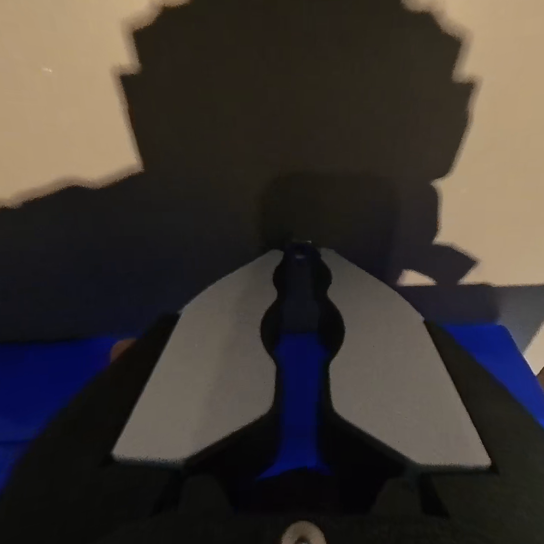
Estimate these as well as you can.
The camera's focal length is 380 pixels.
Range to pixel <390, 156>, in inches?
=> 4.5 inches
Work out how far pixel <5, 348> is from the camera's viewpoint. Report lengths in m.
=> 0.196 metres
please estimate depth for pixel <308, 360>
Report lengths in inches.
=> 6.7 inches
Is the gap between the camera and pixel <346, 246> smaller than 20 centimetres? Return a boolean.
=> True
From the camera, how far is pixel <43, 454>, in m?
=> 0.065 metres
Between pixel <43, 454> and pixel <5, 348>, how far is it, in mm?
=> 159 millimetres
